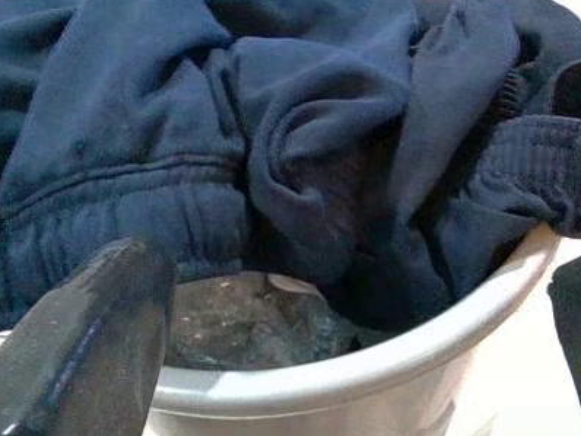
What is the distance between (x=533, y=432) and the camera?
2.592 ft

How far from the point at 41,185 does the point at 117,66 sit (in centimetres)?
5.5

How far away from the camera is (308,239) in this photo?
0.768 feet

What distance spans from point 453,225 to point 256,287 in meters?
0.098

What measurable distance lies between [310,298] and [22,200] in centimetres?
14.2

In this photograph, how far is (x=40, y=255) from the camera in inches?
8.57

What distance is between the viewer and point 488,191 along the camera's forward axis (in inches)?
10.10

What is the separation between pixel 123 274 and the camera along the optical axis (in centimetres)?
8.5

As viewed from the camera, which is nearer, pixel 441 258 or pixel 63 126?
pixel 63 126

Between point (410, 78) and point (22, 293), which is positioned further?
point (410, 78)

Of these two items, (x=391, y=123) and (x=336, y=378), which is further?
(x=391, y=123)

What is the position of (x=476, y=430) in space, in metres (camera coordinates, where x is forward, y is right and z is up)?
(0.526, 0.175, -0.200)

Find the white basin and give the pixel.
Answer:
(346, 413)

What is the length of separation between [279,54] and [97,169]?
9.1 centimetres

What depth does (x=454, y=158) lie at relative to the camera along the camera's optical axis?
0.875ft

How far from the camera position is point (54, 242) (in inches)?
8.49

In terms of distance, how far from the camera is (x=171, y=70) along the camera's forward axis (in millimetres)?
239

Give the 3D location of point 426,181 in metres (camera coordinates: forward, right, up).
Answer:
(0.253, 0.060, 0.016)
